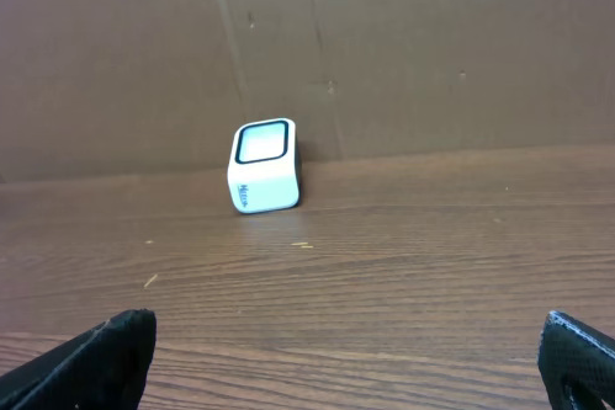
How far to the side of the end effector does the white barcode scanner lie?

left: 4.2 inches

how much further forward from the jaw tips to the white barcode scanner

about 16.0 inches

